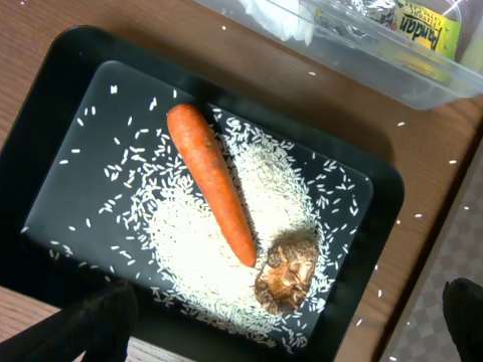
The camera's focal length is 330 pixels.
Moving the black tray at pixel (3, 261) the greatest distance sideways to touch a side border, which border, right or left, would it touch?
right

Scanning this image right to left, as in Arabic, would you reach the black tray at pixel (3, 261) before or after the centre?
after

